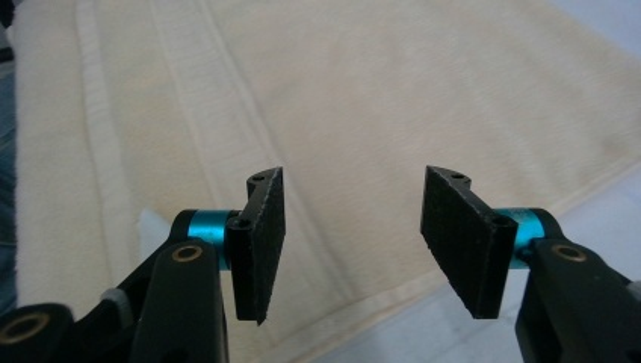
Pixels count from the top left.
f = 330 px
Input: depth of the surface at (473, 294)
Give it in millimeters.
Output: roughly 78mm
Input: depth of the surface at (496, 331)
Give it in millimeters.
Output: roughly 149mm
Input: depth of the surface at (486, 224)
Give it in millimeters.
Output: roughly 73mm
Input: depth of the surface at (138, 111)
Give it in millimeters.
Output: roughly 214mm
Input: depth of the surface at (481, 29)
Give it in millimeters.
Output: roughly 261mm
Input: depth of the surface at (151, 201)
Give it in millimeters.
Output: roughly 180mm
